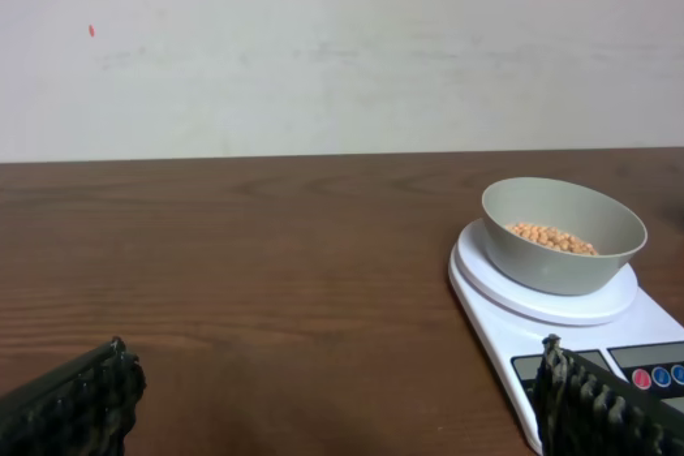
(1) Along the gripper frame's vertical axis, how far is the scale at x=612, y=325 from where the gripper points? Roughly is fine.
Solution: Down: 0.13 m
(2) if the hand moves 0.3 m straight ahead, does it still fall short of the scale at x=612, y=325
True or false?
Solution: False
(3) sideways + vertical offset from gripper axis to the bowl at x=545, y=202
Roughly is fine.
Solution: Right: 0.18 m, down: 0.08 m
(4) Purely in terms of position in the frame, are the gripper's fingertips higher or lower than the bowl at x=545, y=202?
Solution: Lower
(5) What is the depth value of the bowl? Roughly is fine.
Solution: 0.38 m
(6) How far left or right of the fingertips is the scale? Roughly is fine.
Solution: Right: 0.20 m
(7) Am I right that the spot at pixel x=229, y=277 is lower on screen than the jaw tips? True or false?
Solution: False
